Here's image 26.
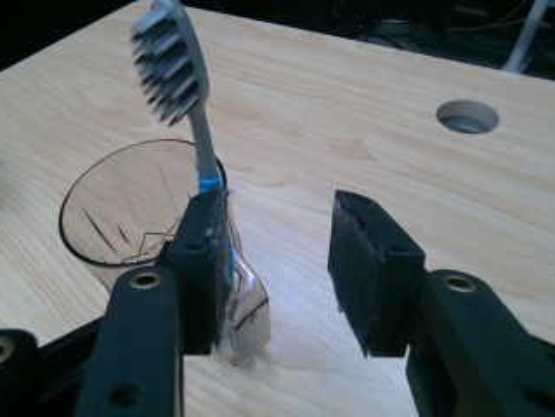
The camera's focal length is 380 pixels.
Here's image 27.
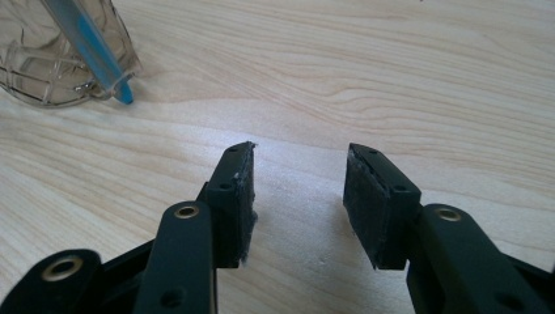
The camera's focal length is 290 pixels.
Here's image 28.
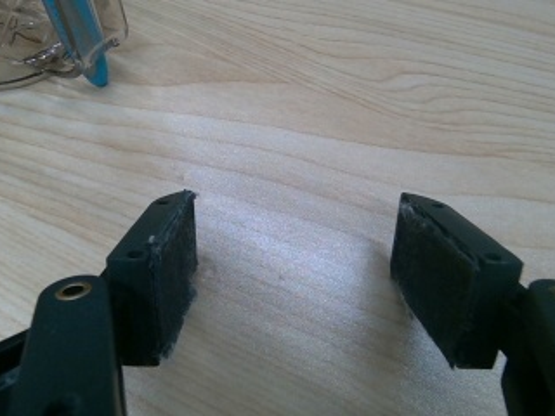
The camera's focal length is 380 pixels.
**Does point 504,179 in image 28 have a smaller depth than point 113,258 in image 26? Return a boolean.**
True

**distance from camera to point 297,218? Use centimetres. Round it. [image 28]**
12

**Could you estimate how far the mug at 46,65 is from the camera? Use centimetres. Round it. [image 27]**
14

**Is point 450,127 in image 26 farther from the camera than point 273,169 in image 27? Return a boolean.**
True

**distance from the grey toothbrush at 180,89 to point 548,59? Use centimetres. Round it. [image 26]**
189

